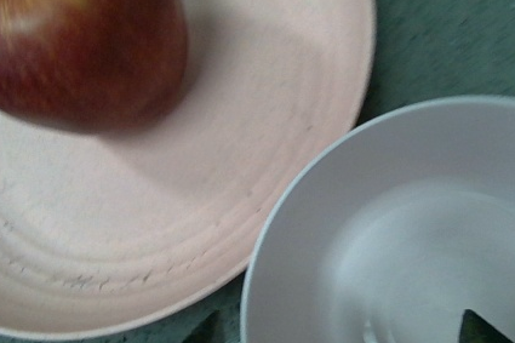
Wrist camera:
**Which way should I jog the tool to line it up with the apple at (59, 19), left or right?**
left

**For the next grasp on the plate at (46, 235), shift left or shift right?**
left

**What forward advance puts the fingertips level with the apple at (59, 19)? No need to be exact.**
about 3 in

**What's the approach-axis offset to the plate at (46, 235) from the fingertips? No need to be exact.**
about 4 in

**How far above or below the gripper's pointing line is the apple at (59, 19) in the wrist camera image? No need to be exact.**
up: 2 in

